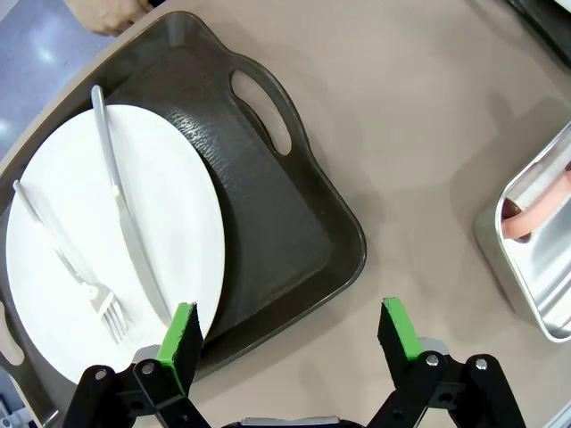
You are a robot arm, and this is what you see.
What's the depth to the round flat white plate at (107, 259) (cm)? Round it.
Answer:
The camera is 25 cm from the round flat white plate at (107, 259).
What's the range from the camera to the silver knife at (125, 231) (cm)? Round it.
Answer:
Depth: 24 cm.
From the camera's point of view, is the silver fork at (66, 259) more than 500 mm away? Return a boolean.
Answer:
false
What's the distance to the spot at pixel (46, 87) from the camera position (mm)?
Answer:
Close to 1304 mm.
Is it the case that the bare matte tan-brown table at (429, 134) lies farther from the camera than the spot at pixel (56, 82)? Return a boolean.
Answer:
false
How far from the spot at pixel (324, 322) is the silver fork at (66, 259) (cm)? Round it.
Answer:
It's about 23 cm.
